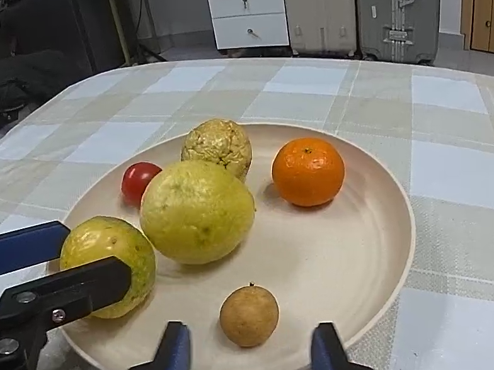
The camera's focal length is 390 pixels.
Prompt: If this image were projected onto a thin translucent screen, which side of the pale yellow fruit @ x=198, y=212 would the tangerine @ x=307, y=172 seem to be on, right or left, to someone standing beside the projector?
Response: Right

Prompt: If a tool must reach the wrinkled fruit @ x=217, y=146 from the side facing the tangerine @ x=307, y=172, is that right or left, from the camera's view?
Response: Right

